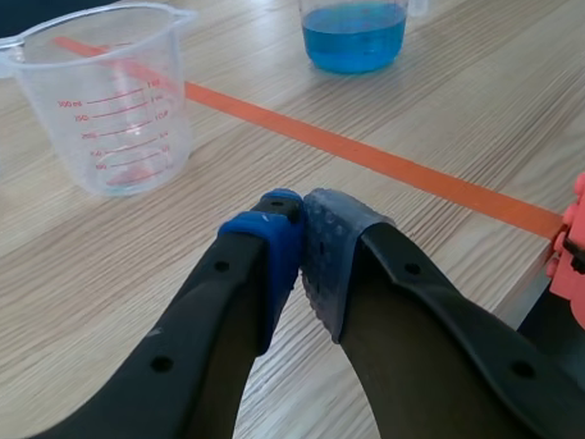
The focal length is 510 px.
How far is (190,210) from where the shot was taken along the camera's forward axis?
27.1cm

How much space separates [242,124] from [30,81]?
0.147 m

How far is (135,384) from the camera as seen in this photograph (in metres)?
0.070

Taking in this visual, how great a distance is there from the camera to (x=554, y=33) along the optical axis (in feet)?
1.389

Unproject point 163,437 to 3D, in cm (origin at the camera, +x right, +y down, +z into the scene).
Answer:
(-1.6, 2.8, 6.2)

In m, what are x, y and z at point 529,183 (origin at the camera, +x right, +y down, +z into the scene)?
(0.121, -0.018, 0.267)

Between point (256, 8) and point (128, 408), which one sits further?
point (256, 8)

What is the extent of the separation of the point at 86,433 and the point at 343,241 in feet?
0.233

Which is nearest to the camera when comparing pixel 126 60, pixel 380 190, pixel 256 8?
pixel 126 60

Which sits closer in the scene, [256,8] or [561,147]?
[561,147]

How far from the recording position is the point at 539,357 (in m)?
0.079

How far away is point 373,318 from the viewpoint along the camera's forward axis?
10.9 centimetres

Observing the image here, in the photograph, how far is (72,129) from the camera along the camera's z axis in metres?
0.244

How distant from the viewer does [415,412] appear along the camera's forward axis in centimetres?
9.4

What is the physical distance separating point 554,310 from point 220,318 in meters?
0.216

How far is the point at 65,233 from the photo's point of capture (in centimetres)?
26.3

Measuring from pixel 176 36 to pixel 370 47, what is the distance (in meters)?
0.172

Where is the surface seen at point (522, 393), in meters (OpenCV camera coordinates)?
(0.031, 0.024, 0.070)

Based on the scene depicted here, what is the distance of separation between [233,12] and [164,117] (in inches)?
13.47

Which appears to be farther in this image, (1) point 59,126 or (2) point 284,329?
(1) point 59,126

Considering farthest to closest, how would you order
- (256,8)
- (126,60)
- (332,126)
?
(256,8) > (332,126) > (126,60)

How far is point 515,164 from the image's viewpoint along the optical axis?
28.2 cm

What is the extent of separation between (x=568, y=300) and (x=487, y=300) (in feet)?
0.162
